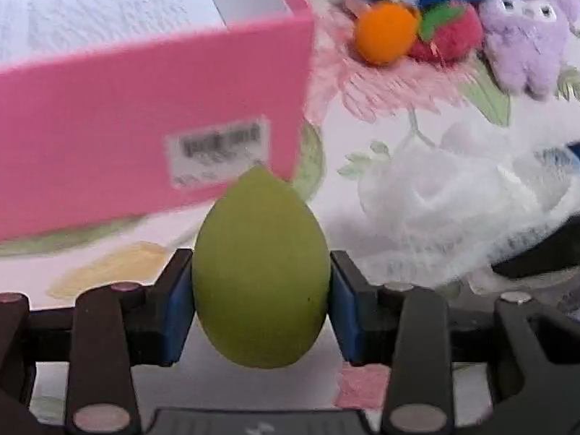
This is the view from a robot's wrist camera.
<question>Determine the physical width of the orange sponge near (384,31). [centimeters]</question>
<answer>The orange sponge near (384,31) measures 4.1cm across.</answer>
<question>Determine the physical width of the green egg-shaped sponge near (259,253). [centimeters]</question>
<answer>The green egg-shaped sponge near (259,253) measures 3.4cm across.</answer>
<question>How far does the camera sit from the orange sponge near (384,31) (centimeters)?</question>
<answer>Measured from the camera, the orange sponge near (384,31) is 34.2cm away.</answer>
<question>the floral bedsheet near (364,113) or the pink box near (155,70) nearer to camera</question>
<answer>Of the floral bedsheet near (364,113) and the pink box near (155,70), the lower depth value goes to the pink box.</answer>
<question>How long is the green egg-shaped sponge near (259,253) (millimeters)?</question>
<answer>The maximum extent of the green egg-shaped sponge near (259,253) is roughly 52mm.</answer>
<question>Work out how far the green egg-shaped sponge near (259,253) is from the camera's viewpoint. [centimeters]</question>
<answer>In camera coordinates, the green egg-shaped sponge near (259,253) has a depth of 12.7cm.</answer>
